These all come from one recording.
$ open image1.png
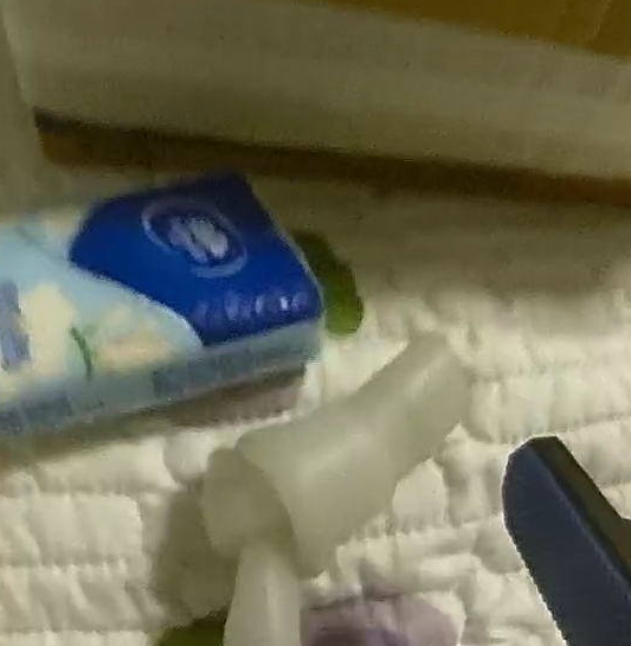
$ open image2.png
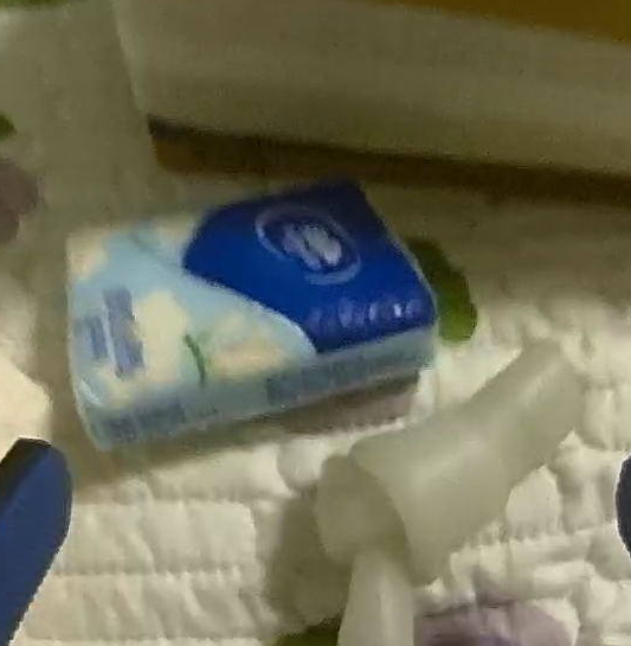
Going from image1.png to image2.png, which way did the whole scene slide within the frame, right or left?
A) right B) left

A)

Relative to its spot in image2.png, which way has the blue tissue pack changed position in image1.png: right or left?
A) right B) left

B)

